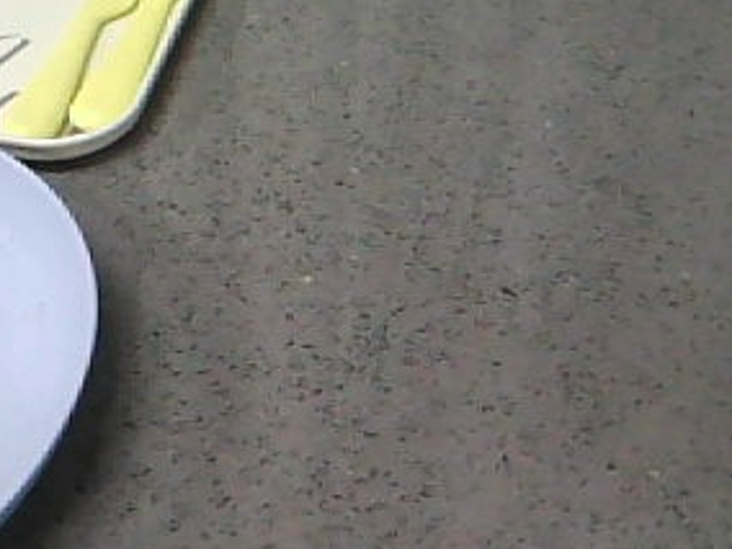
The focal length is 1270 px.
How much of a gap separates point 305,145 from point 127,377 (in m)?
0.13

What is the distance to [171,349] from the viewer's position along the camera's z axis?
0.40 meters

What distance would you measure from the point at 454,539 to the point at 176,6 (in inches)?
11.03

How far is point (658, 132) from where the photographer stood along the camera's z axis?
0.50m

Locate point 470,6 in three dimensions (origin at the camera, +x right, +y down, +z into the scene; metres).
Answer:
(0.047, -0.120, 0.562)

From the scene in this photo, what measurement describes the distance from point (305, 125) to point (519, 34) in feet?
0.38

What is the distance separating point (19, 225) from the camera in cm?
41.1

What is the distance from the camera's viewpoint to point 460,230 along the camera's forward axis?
45.0cm

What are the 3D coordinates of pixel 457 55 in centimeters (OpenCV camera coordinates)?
(3.9, -9.3, 53.3)

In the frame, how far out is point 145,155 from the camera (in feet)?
1.55

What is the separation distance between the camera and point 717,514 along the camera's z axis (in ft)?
1.21

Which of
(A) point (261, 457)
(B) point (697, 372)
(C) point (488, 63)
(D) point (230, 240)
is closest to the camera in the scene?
(A) point (261, 457)

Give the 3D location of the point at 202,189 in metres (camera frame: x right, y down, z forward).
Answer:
(-0.060, -0.031, 0.460)

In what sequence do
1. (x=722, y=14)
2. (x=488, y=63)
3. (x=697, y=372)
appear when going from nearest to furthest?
(x=697, y=372), (x=488, y=63), (x=722, y=14)

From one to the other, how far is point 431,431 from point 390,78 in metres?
0.18

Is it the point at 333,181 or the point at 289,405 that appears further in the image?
the point at 333,181

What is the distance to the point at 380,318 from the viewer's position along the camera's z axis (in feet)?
1.37

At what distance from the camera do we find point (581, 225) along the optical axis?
455mm

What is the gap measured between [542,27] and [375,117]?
103mm

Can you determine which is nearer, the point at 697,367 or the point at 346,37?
the point at 697,367

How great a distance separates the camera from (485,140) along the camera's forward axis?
49.0 centimetres

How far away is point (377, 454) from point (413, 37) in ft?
0.74

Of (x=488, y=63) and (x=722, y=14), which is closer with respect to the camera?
(x=488, y=63)
